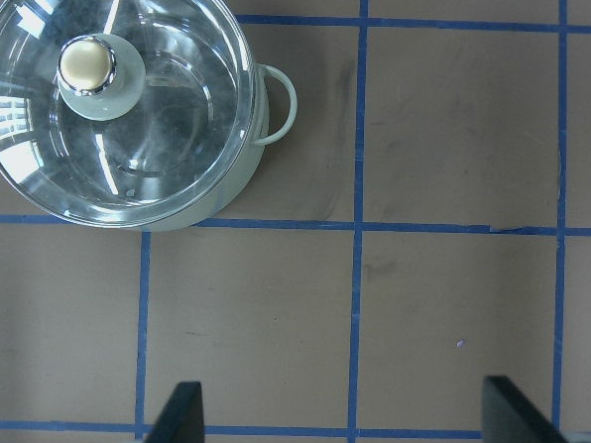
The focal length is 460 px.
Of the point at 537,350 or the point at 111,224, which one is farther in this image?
the point at 537,350

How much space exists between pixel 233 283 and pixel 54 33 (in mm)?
306

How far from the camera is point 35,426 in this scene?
0.532 meters

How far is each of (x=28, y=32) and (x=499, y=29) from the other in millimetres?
489

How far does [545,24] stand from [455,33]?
0.106 metres

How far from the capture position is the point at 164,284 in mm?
529

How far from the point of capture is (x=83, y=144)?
0.439 m

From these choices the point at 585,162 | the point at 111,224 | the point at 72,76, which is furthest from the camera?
the point at 585,162

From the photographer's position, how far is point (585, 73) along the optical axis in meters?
0.518

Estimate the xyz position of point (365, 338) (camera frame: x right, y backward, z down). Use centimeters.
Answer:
(8.0, -52.4, 13.4)

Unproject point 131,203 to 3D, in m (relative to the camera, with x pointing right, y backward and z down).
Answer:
(-0.149, -0.419, -0.016)

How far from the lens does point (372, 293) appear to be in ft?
1.719

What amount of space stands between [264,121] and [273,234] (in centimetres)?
13.5

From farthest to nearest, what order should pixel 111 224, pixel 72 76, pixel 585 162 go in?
pixel 585 162
pixel 111 224
pixel 72 76

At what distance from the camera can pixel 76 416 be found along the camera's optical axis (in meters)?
0.531

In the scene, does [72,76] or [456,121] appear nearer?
[72,76]

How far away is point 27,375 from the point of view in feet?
1.746

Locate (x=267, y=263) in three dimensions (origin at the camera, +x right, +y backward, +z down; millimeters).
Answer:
(-32, -526, 48)

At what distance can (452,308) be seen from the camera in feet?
1.713

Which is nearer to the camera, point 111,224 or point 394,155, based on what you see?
point 111,224

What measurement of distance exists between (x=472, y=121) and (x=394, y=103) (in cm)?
9.3

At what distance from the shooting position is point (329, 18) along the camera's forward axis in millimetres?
523

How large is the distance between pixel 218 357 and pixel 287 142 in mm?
258
